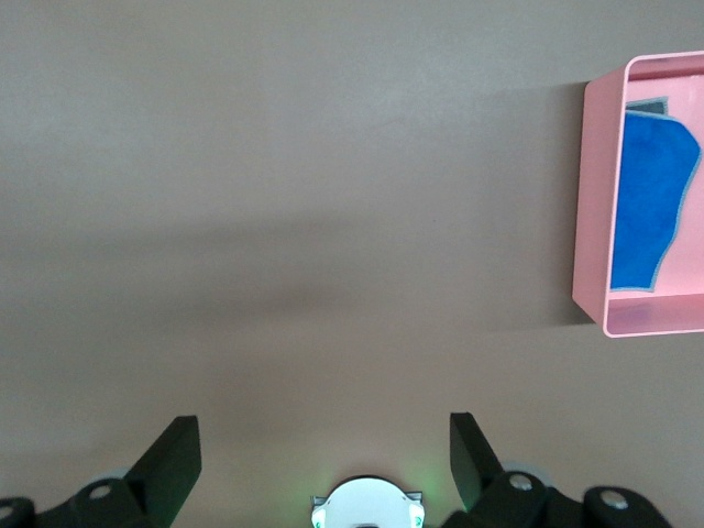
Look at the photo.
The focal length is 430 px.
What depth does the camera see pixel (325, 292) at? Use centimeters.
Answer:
62 cm
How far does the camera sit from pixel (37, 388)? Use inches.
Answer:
26 in
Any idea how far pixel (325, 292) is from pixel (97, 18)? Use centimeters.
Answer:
46 cm
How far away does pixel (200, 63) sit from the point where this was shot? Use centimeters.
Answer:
54 cm
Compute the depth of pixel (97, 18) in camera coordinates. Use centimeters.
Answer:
53 cm
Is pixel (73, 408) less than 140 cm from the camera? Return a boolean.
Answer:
true
